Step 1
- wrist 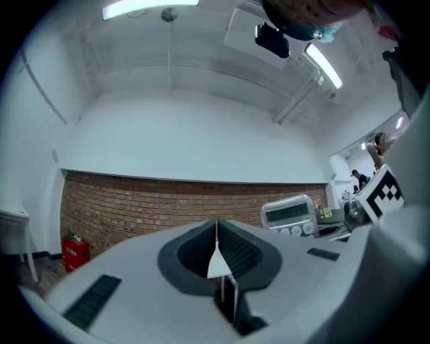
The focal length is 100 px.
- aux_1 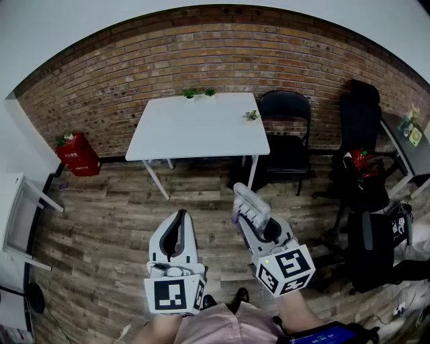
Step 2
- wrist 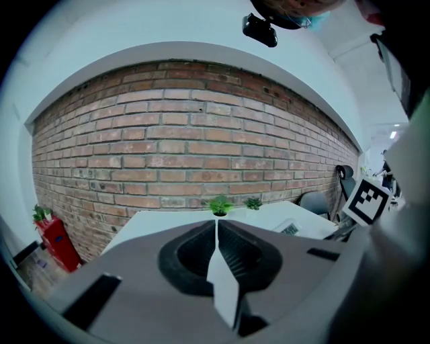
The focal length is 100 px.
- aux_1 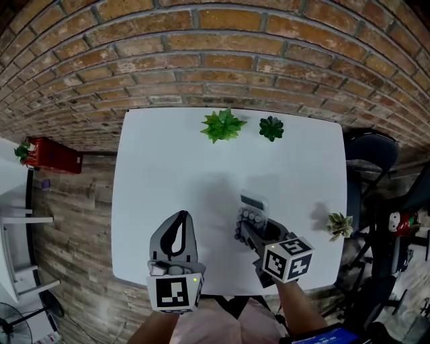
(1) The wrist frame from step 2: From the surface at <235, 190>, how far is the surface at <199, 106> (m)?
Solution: approximately 0.399 m
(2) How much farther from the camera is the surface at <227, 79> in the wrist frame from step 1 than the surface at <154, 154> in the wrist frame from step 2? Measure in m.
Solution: 1.024 m
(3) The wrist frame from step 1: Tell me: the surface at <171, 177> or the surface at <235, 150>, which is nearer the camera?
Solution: the surface at <171, 177>
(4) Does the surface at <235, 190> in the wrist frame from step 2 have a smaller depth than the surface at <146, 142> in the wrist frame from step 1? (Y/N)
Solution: Y
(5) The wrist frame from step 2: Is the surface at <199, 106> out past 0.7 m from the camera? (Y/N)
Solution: N
